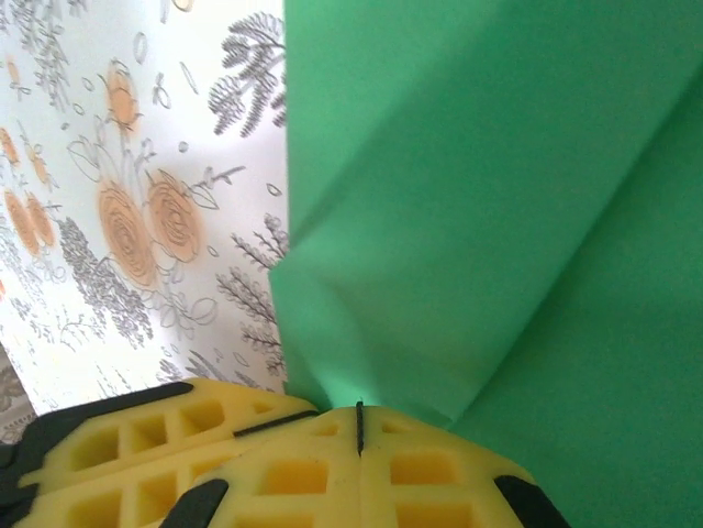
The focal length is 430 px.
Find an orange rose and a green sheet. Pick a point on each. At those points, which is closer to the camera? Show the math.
Orange rose: at (125, 233), depth ≈ 16.1 cm
Green sheet: at (467, 136), depth ≈ 6.3 cm
Depths: 6.3 < 16.1
Closer: green sheet
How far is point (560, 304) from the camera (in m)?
0.063
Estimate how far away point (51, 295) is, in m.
0.272
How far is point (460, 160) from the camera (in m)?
0.065
